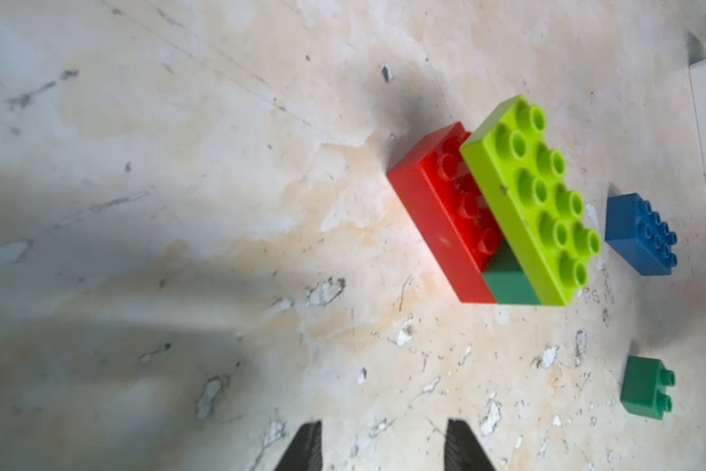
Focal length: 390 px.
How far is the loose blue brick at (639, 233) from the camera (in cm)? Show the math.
Actual span ≈ 6.6 cm
Opposite edges: (607, 203), (674, 266)
Span in pixels = √((674 - 607)² + (266 - 203)²) = 92 px
Depth = focal length × actual span / span in pixels = 390 × 6.6 / 92 = 28.0 cm
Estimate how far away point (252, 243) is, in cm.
11.9
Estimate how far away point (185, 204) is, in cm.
10.9
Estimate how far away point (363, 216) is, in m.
0.14
